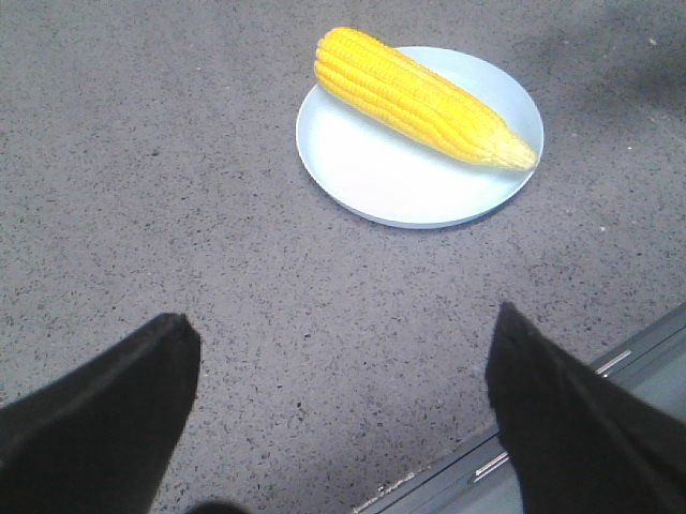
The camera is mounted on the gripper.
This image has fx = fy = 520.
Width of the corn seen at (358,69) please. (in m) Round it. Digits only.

0.05

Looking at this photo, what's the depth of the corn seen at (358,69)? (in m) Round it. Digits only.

0.38

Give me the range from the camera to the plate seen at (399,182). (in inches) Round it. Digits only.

15

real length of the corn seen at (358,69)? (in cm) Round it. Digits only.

18

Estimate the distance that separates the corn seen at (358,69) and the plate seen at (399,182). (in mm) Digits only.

87

